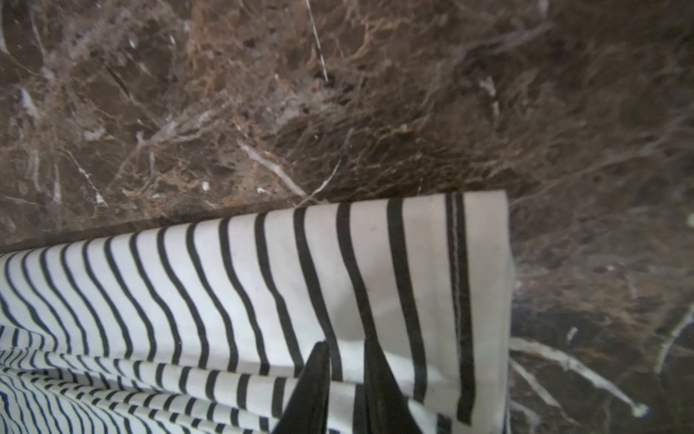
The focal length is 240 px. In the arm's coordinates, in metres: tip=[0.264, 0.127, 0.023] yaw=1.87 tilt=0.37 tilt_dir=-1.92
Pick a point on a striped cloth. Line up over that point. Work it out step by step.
Striped cloth: at (162, 330)
Where the gripper would land: (349, 340)
Offset right in the picture ≈ -0.109 m
Offset up in the picture ≈ -0.020 m, after correcting for the viewing angle (in raw pixels, the point is above the landing spot)
Picture right, in the arm's axes = (cos(yaw), sin(yaw)) = (cos(1.87), sin(1.87)) = (-0.295, 0.956)
Picture up, in the arm's axes = (-sin(yaw), cos(yaw)) = (-0.956, -0.295)
Move = offset right × picture right + offset up × picture up = -0.109 × (-0.295, 0.956) + (-0.020) × (-0.956, -0.295) = (0.051, -0.098) m
Goal = tip + move = (0.264, 0.127) + (0.051, -0.098) = (0.315, 0.029) m
Length of the move = √(0.051² + (-0.098)²) = 0.110 m
Lined up before moving (within 0.02 m)? 0.110 ≥ 0.02, so no
